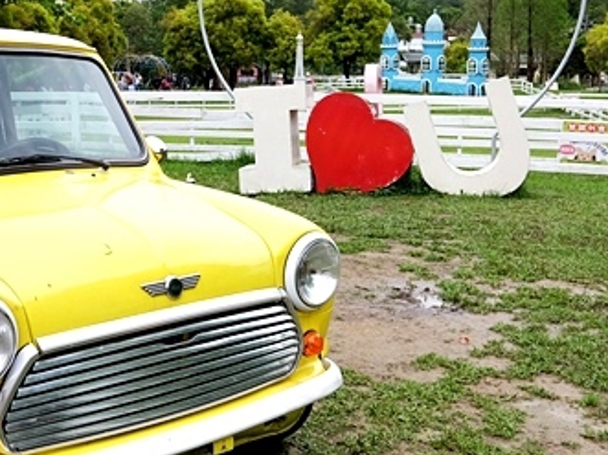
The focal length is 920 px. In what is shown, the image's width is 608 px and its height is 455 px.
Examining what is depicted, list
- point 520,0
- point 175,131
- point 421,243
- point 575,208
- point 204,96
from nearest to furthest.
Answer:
point 421,243
point 575,208
point 175,131
point 204,96
point 520,0

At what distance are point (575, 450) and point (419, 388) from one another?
0.79m

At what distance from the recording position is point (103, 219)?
295 cm

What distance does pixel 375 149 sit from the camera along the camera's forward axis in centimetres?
1057

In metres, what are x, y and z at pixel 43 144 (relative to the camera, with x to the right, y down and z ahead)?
(-1.03, -0.33, 3.55)

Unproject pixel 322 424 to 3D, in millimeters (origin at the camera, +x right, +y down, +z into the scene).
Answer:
(65, 846, 4117)

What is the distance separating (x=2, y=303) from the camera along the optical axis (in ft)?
7.82

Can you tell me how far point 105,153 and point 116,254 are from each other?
3.72 feet

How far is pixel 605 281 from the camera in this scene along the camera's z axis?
6.80 meters

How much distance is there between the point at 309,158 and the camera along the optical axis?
10612 mm

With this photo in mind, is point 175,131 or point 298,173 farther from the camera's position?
point 175,131

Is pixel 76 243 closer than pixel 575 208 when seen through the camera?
Yes

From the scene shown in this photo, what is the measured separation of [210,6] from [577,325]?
42.5 metres

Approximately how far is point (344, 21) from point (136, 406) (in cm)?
4300

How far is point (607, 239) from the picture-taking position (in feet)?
27.2

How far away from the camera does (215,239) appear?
9.79ft

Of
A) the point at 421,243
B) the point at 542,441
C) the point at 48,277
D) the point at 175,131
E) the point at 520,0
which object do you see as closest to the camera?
the point at 48,277

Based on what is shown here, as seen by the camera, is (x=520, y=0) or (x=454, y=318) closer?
(x=454, y=318)

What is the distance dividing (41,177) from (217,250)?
89 centimetres

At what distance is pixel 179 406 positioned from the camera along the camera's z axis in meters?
2.79

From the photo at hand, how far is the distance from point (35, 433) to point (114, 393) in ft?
0.84

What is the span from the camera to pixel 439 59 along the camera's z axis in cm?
2721

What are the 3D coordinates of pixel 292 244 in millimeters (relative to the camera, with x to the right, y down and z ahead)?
(-43, 57, 3143)
